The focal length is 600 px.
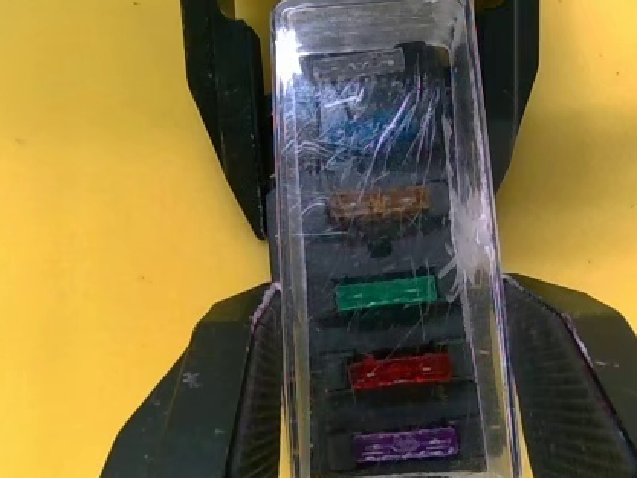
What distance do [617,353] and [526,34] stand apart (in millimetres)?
80

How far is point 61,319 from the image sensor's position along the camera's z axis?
14.9 centimetres

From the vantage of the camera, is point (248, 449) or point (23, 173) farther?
point (23, 173)

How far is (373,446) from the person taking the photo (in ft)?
0.331

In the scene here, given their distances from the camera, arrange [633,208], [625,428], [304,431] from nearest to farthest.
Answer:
1. [625,428]
2. [304,431]
3. [633,208]

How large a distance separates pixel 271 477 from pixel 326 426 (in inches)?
1.07

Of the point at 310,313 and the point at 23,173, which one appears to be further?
the point at 23,173

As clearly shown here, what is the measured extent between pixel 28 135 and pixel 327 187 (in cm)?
9.2

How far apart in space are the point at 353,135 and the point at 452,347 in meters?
0.044

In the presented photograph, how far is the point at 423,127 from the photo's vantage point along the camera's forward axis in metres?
0.114

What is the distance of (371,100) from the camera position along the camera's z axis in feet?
0.381

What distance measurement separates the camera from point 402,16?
0.115 metres

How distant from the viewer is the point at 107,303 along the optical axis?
14.9cm

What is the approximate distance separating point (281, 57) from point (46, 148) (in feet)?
0.249

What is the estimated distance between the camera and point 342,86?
11.7 centimetres

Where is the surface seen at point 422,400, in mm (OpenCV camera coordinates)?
(18, 28, 101)

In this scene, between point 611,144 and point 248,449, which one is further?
point 611,144

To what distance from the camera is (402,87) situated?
0.116 m

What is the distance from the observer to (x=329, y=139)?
0.116 meters

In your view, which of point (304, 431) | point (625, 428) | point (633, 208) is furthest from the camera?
point (633, 208)

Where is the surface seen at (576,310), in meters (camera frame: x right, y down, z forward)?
(0.034, 0.009, 0.076)

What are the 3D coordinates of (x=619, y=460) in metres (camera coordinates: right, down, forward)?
(0.031, 0.023, 0.059)

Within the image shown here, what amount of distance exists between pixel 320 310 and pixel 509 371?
0.113 feet
